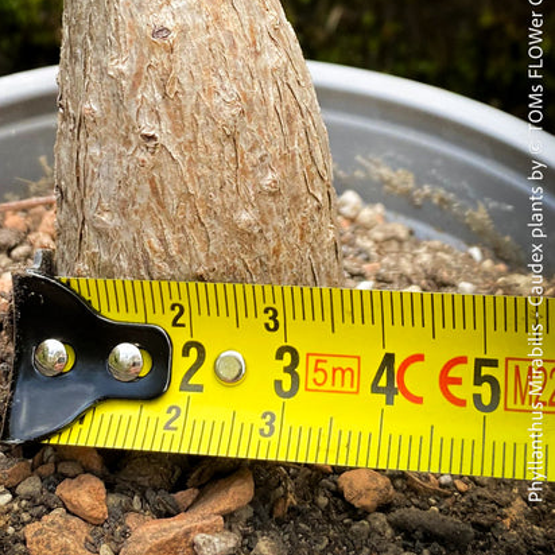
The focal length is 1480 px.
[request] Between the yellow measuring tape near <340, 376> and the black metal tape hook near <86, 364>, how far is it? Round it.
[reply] 3 cm
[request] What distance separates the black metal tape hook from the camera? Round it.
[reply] 16 cm
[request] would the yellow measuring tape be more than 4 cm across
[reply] no
